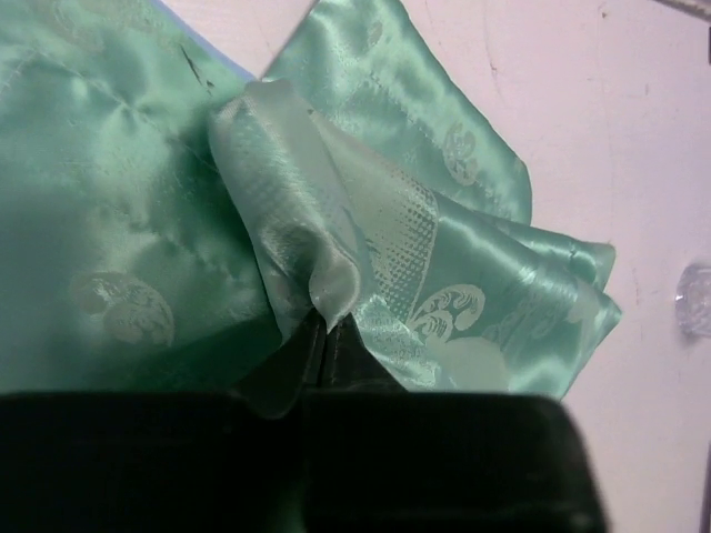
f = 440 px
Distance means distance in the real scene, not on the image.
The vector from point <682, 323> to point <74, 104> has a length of 48.8 centimeters.
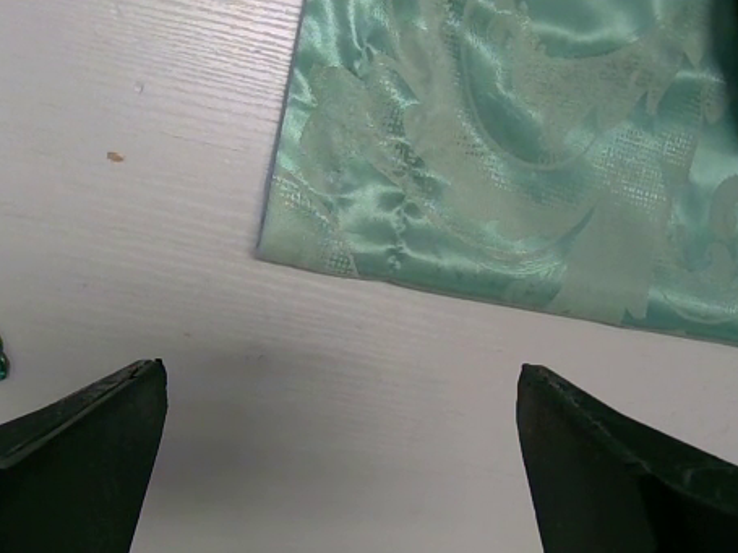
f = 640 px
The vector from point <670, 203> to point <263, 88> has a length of 19.7 centimeters.
